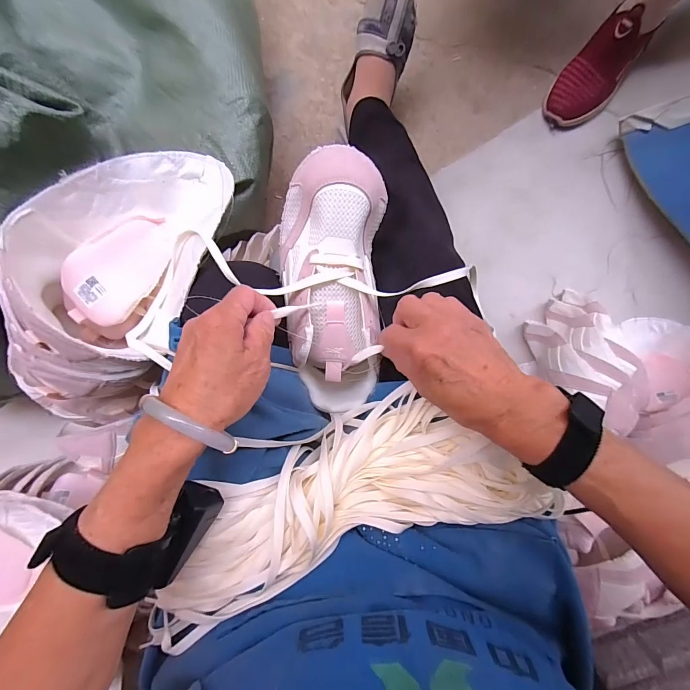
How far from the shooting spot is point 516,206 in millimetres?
666

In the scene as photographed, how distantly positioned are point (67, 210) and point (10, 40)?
32.5cm

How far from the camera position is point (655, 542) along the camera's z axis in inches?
8.41

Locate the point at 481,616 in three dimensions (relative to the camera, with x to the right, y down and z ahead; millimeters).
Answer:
(95, 190, 253)

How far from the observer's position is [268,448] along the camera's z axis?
0.321 meters

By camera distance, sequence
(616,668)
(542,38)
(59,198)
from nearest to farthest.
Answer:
(59,198) → (616,668) → (542,38)

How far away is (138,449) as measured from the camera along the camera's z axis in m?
0.210

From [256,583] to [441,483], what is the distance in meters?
0.169

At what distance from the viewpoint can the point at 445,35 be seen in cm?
66.3

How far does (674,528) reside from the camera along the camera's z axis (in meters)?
0.211

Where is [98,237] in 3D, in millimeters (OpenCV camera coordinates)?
(-246, -107, 361)

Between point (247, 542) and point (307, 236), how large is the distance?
26.3 centimetres

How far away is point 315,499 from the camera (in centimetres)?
30.2

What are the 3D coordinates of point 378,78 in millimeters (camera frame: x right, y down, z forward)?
(49, -394, 537)

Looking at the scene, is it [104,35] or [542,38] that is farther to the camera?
[542,38]

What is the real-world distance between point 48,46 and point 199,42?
226mm

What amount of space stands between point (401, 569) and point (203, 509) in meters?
0.158

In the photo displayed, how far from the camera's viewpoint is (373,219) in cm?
33.7

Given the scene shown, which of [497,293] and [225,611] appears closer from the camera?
[225,611]

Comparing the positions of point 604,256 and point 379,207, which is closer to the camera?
point 379,207

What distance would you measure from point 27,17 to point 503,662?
0.898 meters

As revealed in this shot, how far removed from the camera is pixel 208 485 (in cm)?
28.7

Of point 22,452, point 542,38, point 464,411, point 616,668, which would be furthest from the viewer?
point 22,452
